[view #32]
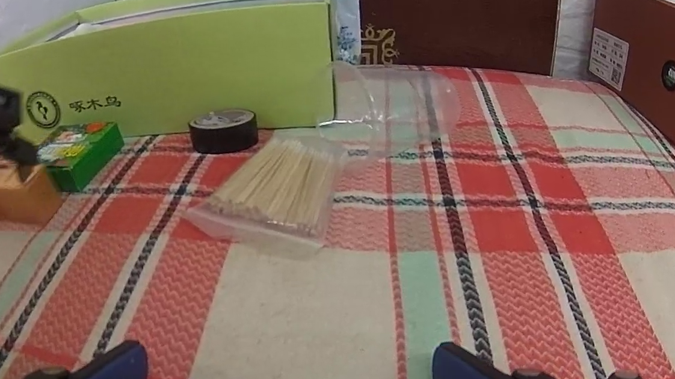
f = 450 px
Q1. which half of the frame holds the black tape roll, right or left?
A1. left

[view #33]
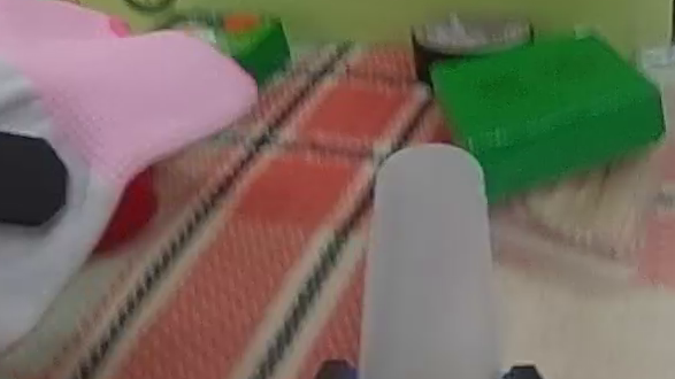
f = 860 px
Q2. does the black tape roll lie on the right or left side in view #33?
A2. right

